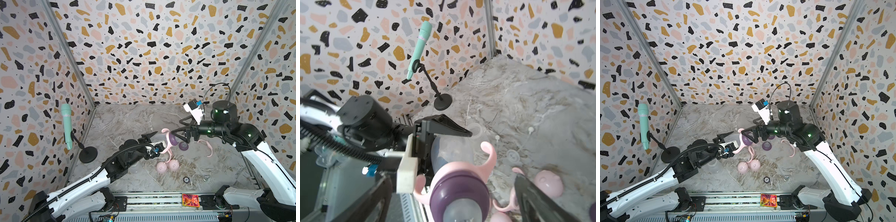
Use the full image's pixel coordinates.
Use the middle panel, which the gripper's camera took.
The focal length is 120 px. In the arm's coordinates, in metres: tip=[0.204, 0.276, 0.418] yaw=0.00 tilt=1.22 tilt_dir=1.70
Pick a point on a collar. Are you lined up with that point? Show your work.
Collar: pixel (458, 192)
Where the gripper would land if lowered straight down: (465, 190)
Offset right in the image ≈ -0.006 m
Offset up in the image ≈ -0.001 m
Image right, in the arm's axes = (cos(yaw), sin(yaw)) = (cos(0.00), sin(0.00)) = (1.000, 0.000)
Image up, in the arm's axes = (-sin(yaw), cos(yaw)) = (0.000, 1.000)
Move = offset right × image right + offset up × image up = -0.006 × (1.000, 0.000) + (-0.001) × (0.000, 1.000) = (-0.006, -0.001) m
Goal = tip + move = (0.204, 0.276) + (-0.006, -0.001) = (0.198, 0.275) m
Distance to move = √((-0.006)² + (-0.001)²) = 0.006 m
Lined up (within 0.02 m)? 0.006 < 0.02, so yes
